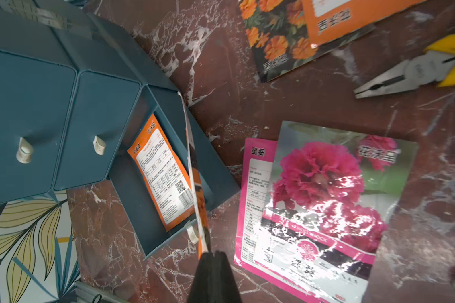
Longest visible extent of the magenta seed bag @ <339, 173>, in metres? Answer: 0.180
Need depth of the magenta seed bag @ <339, 173> from the camera. Give it in metres. Answer: 0.196
